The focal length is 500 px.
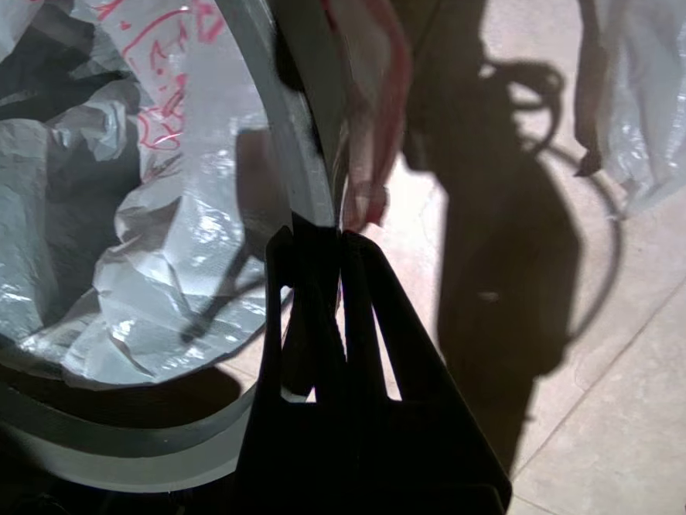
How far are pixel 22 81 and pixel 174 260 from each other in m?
0.13

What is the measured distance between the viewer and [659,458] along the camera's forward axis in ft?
1.77

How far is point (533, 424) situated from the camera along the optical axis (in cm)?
54.4

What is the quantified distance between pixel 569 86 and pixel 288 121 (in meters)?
0.39

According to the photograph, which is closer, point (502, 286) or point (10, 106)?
point (10, 106)

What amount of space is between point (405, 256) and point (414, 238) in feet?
0.07

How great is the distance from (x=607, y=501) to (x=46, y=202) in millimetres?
626

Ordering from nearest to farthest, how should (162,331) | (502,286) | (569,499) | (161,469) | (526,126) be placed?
(161,469), (162,331), (526,126), (502,286), (569,499)

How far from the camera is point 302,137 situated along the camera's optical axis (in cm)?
9.8

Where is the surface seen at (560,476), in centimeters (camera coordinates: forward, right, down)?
(56.5, 23.7, 24.1)

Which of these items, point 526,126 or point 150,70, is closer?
point 150,70

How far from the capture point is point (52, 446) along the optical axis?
0.596ft

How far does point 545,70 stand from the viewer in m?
0.42

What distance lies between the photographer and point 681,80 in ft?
0.95

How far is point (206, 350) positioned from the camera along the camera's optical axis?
0.20m

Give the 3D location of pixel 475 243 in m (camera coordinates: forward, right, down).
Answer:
(0.477, 0.121, -0.013)

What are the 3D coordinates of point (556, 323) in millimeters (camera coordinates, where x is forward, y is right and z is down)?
(498, 202, 63)

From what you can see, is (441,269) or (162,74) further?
(441,269)

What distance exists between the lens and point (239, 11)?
0.294 ft

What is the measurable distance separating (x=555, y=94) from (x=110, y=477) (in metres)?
0.42

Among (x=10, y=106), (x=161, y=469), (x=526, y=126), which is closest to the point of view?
(x=161, y=469)

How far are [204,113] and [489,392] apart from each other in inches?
18.24

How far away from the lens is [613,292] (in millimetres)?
480
